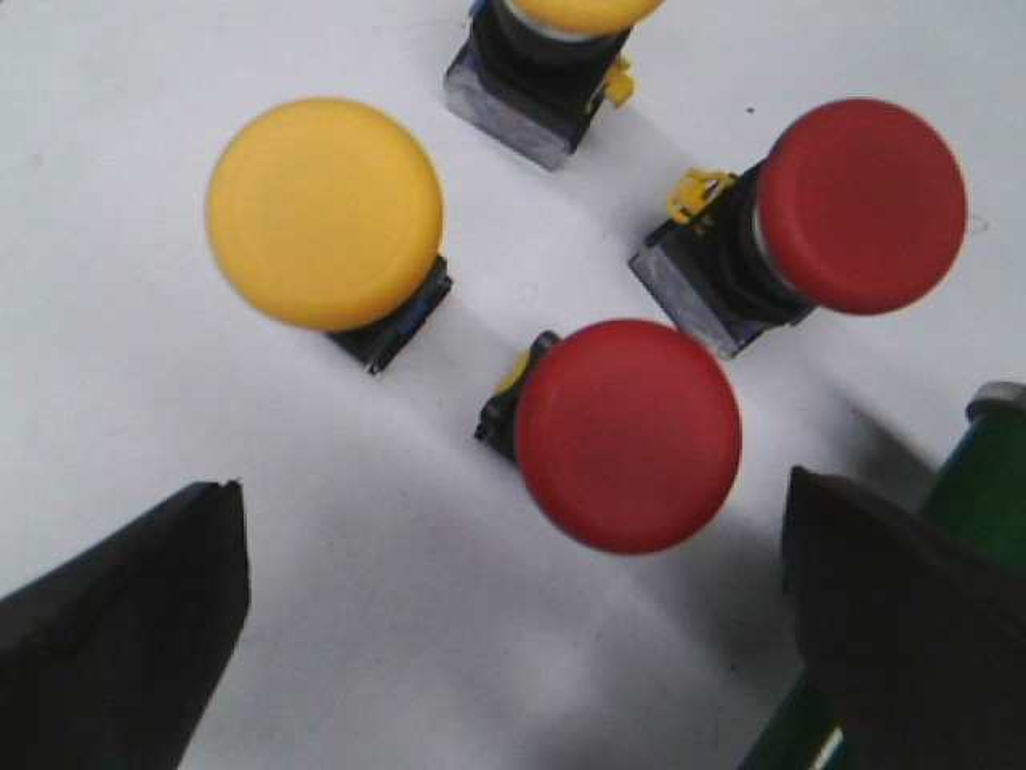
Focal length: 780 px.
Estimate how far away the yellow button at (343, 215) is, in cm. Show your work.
Physical size: about 3.8 cm
Edges: (207, 215), (441, 215)
Size in the image = 441 - 207 = 234 px
Depth = focal length * physical size / size in the image = 780 * 3.8 / 234 = 12.7 cm
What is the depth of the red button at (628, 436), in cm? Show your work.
Physical size: about 3.9 cm
Edges: (628, 320), (628, 552)
Size in the image = 552 - 320 = 232 px
Depth = focal length * physical size / size in the image = 780 * 3.9 / 232 = 13.1 cm
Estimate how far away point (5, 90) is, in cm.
20.0
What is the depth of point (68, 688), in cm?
6.6
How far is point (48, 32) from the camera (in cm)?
20.2
